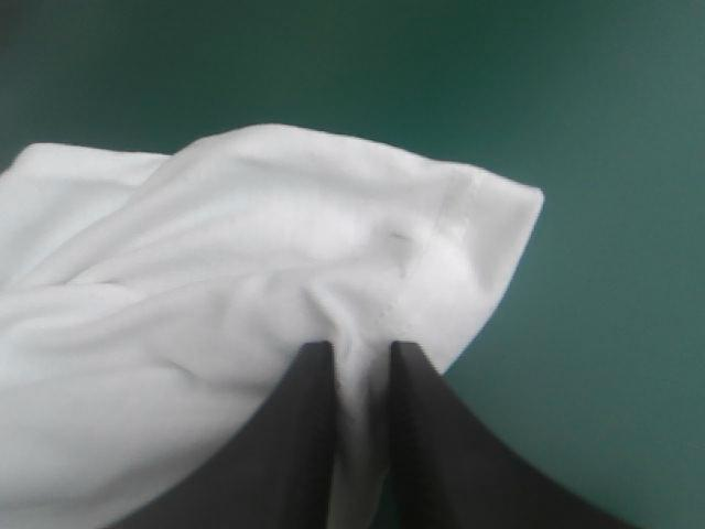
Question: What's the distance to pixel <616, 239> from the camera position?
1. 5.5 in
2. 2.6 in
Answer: 1

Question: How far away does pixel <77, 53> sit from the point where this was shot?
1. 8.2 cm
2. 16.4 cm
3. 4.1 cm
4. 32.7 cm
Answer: 2

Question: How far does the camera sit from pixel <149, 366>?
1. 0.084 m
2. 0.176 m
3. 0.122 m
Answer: 3

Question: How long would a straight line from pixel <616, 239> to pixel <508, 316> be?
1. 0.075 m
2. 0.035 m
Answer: 2

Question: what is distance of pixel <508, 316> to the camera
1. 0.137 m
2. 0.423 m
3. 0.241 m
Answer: 1

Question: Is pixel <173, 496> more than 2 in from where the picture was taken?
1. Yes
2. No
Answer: 1

